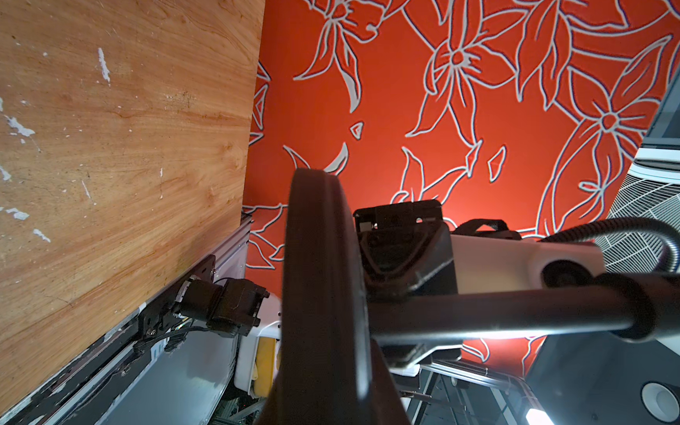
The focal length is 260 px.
What's the distance to pixel x=299, y=262 from the camera position in inches? Just the number. 2.6
Pixel x=385, y=163 and pixel x=122, y=228: distance in inches? Just the number. 22.3
distance camera pixel x=565, y=117
In inches, please. Just the number. 25.3
I'd like the distance from the camera to pixel x=36, y=100. In inches, please. Just the number. 7.8
From where the camera stands, is pixel x=122, y=228 or pixel x=385, y=163 closer? pixel x=122, y=228
Now find how far pixel x=36, y=100 is from pixel x=67, y=299. In inches, please. Just the number. 7.2
